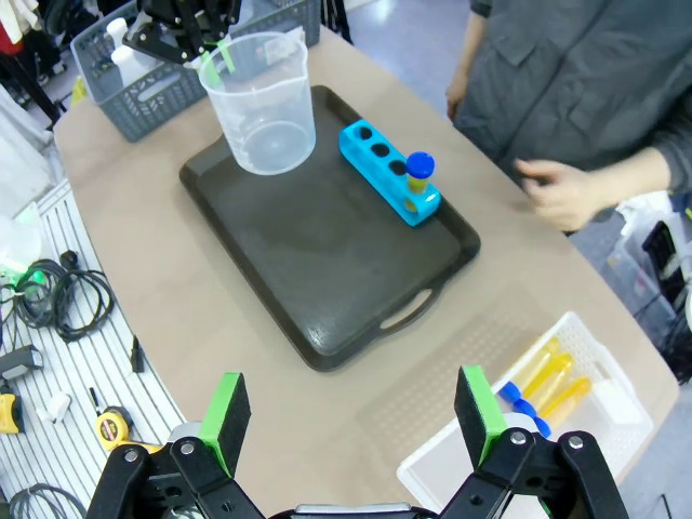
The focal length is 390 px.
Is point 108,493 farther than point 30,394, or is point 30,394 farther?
point 30,394

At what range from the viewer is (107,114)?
1.740ft

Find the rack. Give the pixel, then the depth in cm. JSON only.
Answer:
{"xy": [389, 173], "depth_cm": 51.3}

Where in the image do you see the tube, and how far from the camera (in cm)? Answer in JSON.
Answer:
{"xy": [418, 167], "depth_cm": 45.0}

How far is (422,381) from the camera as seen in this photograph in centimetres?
47.9

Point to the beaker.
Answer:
[262,103]

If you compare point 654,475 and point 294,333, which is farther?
point 654,475

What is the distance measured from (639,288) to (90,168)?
1.904 m

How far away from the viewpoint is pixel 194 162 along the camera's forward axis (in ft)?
1.883

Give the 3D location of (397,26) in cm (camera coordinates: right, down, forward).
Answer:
(30.0, -143.0, 201.5)

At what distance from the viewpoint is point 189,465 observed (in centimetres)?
8.6

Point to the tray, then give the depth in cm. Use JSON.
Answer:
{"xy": [314, 260], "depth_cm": 53.3}

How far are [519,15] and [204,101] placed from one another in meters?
0.560

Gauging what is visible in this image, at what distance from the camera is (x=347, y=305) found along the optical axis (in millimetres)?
511

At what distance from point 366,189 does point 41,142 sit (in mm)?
2149

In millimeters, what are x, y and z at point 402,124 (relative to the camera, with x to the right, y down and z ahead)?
(93, -236, 618)

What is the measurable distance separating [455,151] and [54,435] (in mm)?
913

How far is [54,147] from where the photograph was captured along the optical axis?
5.597 feet

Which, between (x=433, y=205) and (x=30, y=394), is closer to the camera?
(x=433, y=205)

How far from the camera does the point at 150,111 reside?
591 millimetres

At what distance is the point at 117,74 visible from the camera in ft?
2.271
